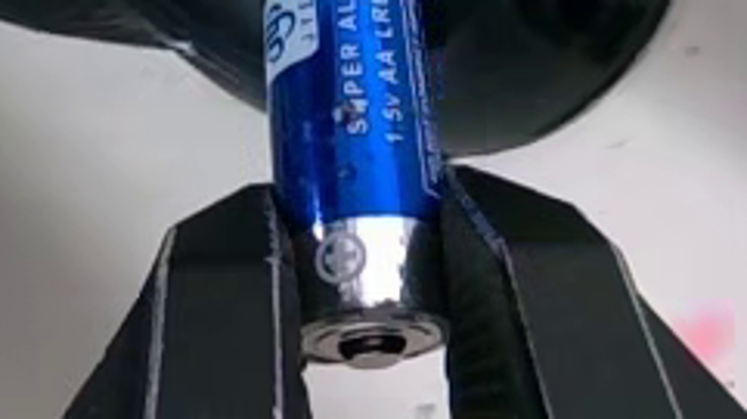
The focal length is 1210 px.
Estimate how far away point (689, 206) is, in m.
0.131
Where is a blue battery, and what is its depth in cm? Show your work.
Position in the image: (348, 41)
Edges: (266, 97), (430, 82)
Size in pixels = √((430 − 266)² + (97 − 82)²) = 165 px
Physical size ≈ 1.4 cm
Depth = focal length × physical size / size in pixels = 1210 × 1.4 / 165 = 10.3 cm
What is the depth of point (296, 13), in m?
0.105
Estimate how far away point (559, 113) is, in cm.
13.3
